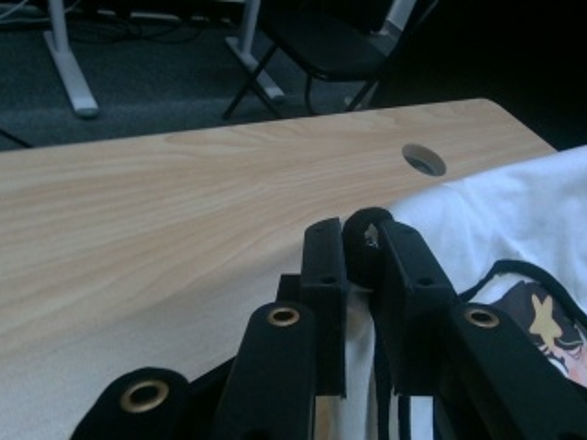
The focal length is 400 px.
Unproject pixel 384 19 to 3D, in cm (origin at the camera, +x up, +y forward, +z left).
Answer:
(131.8, 256.0, -59.8)

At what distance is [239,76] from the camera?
1.791 meters

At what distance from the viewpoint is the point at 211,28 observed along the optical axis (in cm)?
203.5

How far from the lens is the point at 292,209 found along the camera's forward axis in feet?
0.972

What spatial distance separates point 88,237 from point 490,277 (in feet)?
0.812

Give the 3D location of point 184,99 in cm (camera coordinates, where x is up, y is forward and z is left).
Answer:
(46.2, 155.1, 41.7)

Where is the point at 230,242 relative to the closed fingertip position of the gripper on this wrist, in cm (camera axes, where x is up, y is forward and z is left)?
(-0.8, 14.9, 5.8)

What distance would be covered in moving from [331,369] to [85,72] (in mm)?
1718

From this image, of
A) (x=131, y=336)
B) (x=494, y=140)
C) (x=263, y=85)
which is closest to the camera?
(x=131, y=336)

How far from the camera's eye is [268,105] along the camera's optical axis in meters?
1.582

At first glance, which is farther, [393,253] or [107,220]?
[107,220]

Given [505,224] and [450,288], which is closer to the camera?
[450,288]

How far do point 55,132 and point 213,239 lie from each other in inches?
48.73

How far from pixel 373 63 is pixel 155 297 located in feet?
3.796

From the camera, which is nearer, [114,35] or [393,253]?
[393,253]

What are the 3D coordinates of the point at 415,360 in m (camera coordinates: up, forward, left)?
(-0.028, 0.076, -0.024)

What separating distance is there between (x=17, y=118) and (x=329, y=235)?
1.468 metres

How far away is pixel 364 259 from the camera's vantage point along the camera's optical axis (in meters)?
0.099

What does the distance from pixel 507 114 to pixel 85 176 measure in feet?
1.767

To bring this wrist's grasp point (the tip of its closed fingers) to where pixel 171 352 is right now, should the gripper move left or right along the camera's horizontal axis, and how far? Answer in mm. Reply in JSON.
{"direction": "left", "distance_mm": 79}

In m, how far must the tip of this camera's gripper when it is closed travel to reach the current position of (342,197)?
0.214

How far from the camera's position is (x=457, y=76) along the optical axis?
0.991m

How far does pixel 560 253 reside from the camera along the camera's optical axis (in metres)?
0.267

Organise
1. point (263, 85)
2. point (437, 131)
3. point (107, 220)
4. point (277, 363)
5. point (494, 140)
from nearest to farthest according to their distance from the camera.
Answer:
point (277, 363) → point (107, 220) → point (437, 131) → point (494, 140) → point (263, 85)

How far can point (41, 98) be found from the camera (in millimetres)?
1342

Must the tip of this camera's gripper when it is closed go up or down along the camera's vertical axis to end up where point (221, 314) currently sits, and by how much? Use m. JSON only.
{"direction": "down", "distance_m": 0.046}

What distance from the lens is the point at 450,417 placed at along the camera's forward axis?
69 mm
